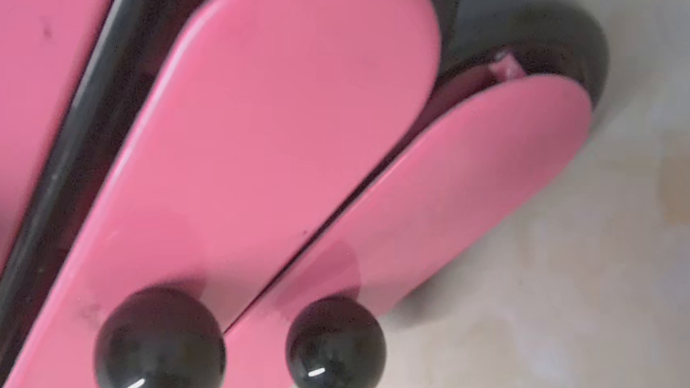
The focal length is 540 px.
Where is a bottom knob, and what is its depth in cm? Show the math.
Location: (158, 340)
Opposite edges: (95, 359), (224, 359)
Apparent span = 224 − 95 = 129 px
True span ≈ 2.8 cm
Distance from the camera = focal length × true span ÷ apparent span = 540 × 2.8 ÷ 129 = 11.7 cm
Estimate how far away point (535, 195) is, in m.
0.15
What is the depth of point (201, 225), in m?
0.11
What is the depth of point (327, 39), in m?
0.08
